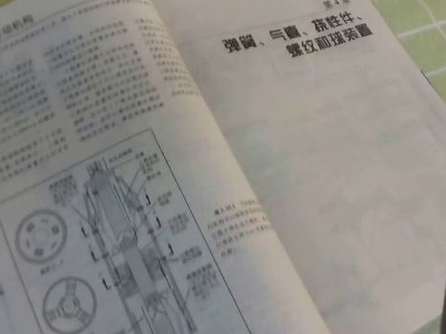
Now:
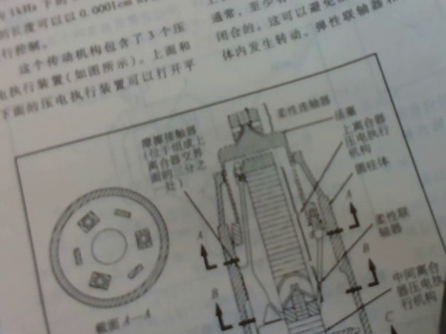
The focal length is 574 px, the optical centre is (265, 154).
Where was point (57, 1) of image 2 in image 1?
[2, 131]
